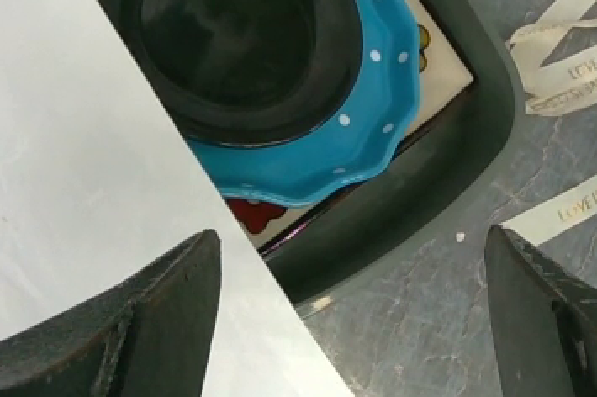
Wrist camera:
The gripper tips — how far from the white paper at column 4, row 169?
Answer: 21.5 centimetres
